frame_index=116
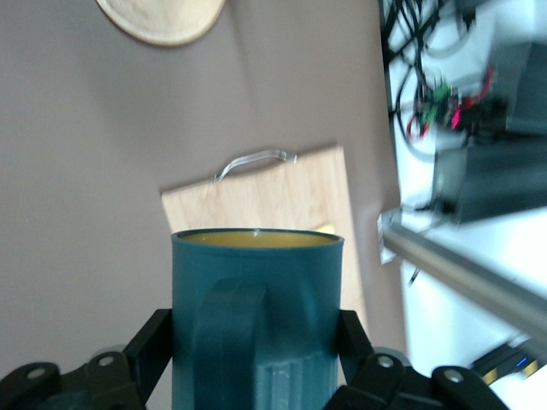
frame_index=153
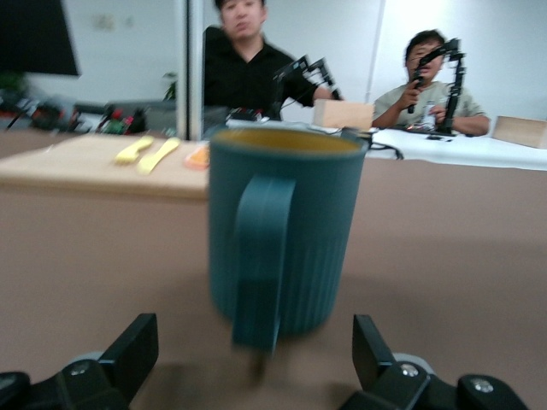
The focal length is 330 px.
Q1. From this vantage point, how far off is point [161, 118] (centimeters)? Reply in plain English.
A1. The z-distance from the camera to point [161, 118] is 70.8 centimetres.

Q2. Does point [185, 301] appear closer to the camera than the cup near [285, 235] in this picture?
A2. No

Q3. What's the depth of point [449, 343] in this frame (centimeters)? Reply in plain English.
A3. From where the picture was taken, point [449, 343] is about 17.4 centimetres away.

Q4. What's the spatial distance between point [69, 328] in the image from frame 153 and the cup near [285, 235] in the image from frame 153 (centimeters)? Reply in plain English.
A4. Straight-line distance, point [69, 328] in the image from frame 153 to the cup near [285, 235] in the image from frame 153: 12.1 centimetres.

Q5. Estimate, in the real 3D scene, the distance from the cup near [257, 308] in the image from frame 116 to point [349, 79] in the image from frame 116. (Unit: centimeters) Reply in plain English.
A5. In the real scene, the cup near [257, 308] in the image from frame 116 and point [349, 79] in the image from frame 116 are separated by 40.0 centimetres, point to point.

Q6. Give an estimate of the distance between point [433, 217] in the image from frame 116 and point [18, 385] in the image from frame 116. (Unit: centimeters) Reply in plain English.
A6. The distance separating point [433, 217] in the image from frame 116 and point [18, 385] in the image from frame 116 is roughly 54.9 centimetres.

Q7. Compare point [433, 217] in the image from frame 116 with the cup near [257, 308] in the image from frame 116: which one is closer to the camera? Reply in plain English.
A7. Looking at point [433, 217] in the image from frame 116 and the cup near [257, 308] in the image from frame 116, the camera sits closer to the cup near [257, 308] in the image from frame 116.

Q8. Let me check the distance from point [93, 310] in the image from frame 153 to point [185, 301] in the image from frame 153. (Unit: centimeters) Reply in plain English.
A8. The direct distance between point [93, 310] in the image from frame 153 and point [185, 301] in the image from frame 153 works out to 4.7 centimetres.

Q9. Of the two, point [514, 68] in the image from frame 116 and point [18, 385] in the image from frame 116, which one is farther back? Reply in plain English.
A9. Of the two, point [514, 68] in the image from frame 116 and point [18, 385] in the image from frame 116, the farther is point [514, 68] in the image from frame 116.

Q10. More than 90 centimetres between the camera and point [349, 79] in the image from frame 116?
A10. No

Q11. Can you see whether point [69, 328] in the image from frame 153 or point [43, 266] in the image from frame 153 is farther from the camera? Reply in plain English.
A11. As for point [69, 328] in the image from frame 153 and point [43, 266] in the image from frame 153, the farther away is point [43, 266] in the image from frame 153.

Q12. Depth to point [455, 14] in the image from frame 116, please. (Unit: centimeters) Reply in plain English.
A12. The z-distance from the camera to point [455, 14] in the image from frame 116 is 45.2 centimetres.

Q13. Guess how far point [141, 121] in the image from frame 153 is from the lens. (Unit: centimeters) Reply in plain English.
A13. Point [141, 121] in the image from frame 153 sits 73.3 centimetres from the camera.

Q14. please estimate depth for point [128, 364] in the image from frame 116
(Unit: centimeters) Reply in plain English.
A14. Point [128, 364] in the image from frame 116 lies at roughly 10.9 centimetres from the camera.

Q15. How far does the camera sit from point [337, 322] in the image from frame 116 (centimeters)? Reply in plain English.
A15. Point [337, 322] in the image from frame 116 is at a depth of 14.2 centimetres.

